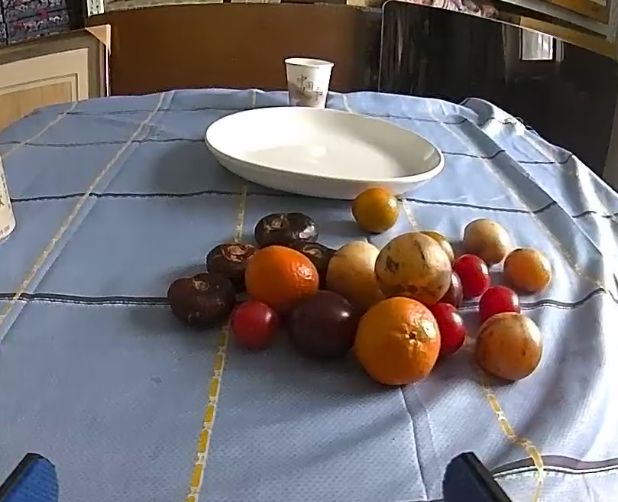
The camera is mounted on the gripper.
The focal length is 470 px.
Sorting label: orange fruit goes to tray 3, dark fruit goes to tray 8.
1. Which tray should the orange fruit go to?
The orange fruit should go to tray 3.
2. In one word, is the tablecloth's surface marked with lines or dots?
Lines
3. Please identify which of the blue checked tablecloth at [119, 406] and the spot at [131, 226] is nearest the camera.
The blue checked tablecloth at [119, 406].
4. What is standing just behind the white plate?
A paper cup
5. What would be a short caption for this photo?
Assorted round produce on a table
